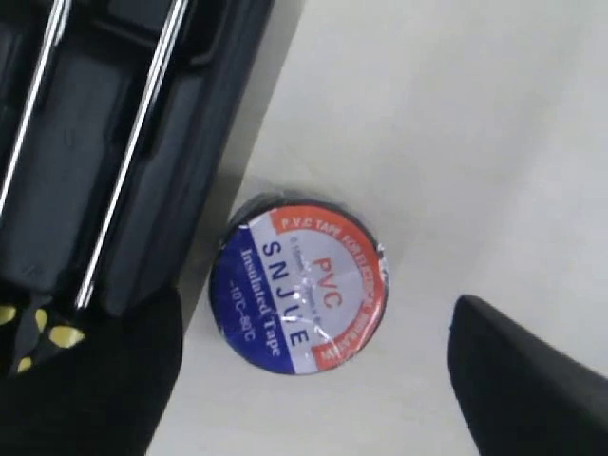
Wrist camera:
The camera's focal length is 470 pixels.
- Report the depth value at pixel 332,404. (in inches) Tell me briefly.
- That's 6.3 inches.
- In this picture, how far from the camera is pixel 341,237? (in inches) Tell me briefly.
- I'd say 5.2 inches.
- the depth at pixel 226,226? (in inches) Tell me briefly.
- 5.6 inches or so.
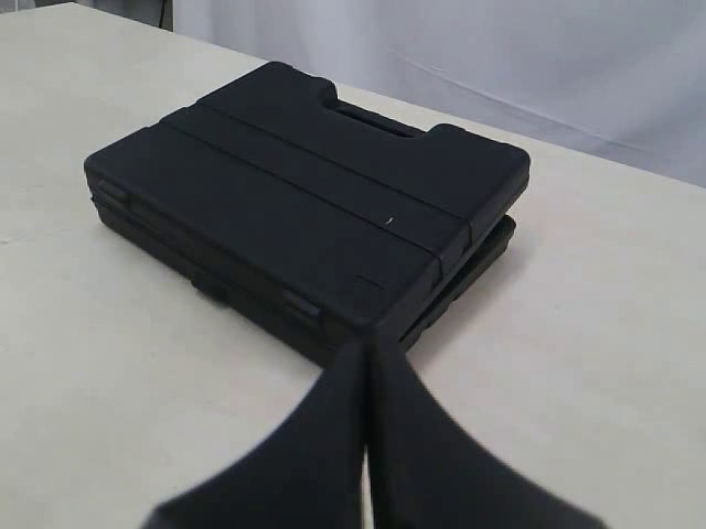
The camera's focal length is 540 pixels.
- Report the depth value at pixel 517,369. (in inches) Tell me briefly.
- That's 13.8 inches.
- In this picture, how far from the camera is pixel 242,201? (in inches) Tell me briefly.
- I'd say 14.6 inches.
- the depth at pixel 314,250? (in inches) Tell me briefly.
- 13.2 inches or so.
